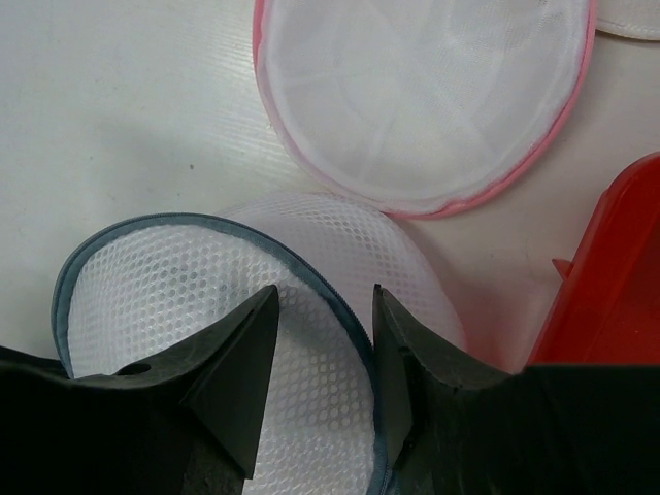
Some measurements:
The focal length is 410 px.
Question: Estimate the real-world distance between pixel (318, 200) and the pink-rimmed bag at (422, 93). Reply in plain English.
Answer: Around 7.6 cm, point to point.

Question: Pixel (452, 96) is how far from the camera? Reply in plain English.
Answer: Close to 20.2 cm.

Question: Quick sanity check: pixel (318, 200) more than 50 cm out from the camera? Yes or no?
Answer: no

